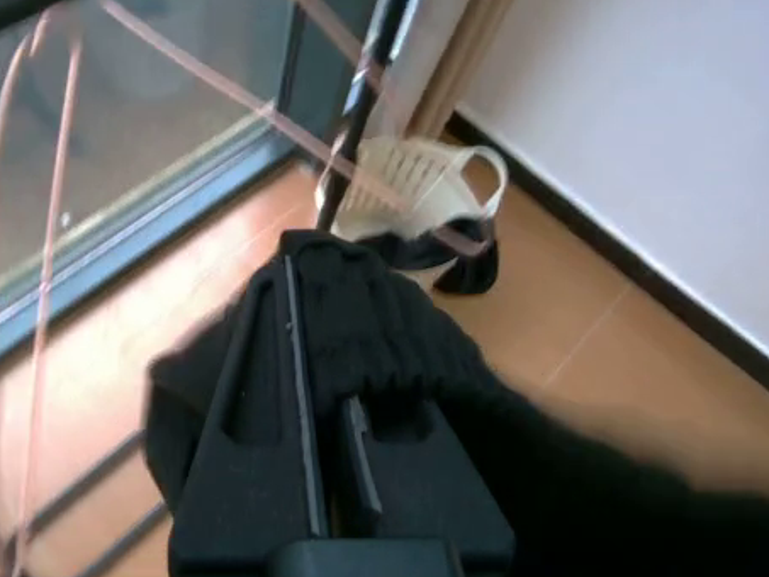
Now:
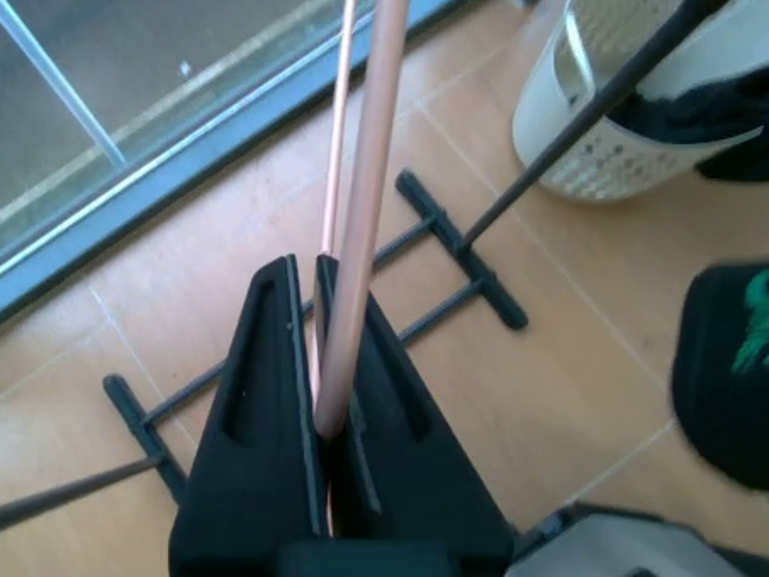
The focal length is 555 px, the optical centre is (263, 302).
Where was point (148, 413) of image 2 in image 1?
[8, 534]
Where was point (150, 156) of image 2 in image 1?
[17, 298]
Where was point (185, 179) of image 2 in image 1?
[43, 319]
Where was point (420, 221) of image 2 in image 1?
hidden
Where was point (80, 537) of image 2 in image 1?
out of view
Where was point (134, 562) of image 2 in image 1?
out of view
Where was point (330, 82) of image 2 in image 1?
[165, 235]
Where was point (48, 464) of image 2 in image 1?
out of view
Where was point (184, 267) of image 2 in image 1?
[43, 396]
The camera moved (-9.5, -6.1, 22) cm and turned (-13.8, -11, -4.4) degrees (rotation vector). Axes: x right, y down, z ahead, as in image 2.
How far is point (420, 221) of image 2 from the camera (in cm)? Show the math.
Match in image 1: hidden, so can't triangulate
Depth ≈ 114.3 cm
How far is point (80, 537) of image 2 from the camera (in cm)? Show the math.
Match in image 1: out of view, so can't triangulate
Depth ≈ 109.3 cm
